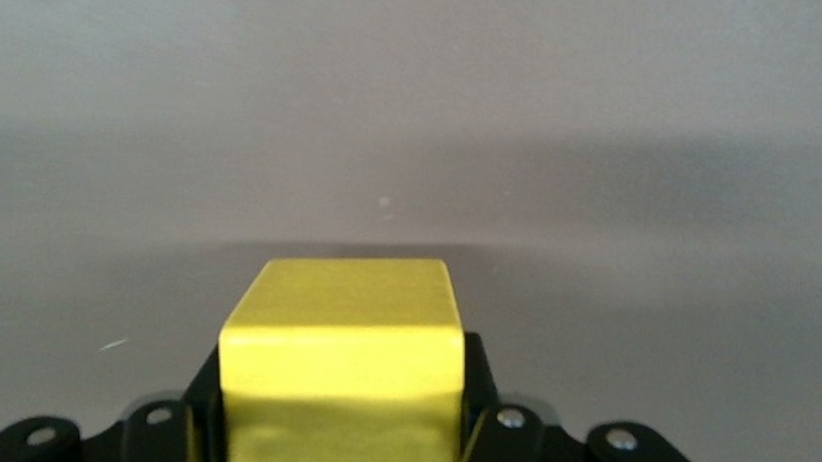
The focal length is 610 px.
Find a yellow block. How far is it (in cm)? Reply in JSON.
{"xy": [340, 353], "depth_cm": 12.7}
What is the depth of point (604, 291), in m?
0.207
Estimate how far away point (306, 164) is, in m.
0.203
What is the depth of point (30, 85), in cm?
20.1
